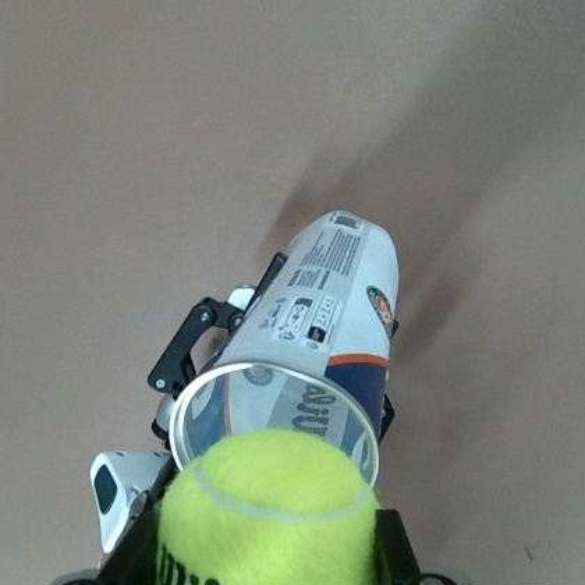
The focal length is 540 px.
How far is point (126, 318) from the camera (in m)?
0.450
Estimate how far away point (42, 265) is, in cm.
44.5
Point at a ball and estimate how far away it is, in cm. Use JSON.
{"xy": [265, 557], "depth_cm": 12.2}
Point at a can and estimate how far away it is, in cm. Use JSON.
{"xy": [302, 368], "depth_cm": 16.9}
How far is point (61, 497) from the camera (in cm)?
55.6
